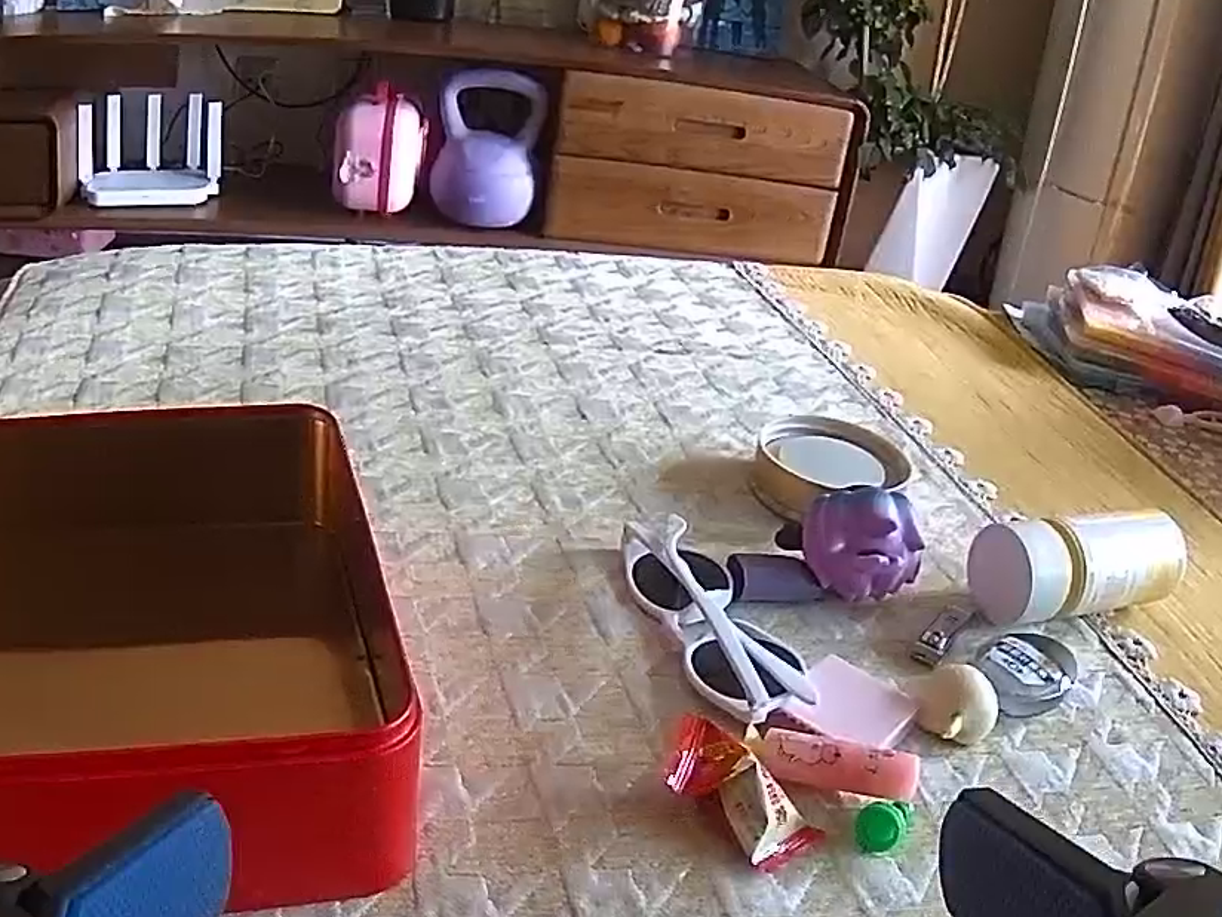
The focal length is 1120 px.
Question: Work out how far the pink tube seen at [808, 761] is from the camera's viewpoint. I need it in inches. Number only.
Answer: 13.8

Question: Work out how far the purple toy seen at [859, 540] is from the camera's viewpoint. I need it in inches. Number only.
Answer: 17.1

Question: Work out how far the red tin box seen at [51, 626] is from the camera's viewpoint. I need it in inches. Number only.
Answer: 14.4

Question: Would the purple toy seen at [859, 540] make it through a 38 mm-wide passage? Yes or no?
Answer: no

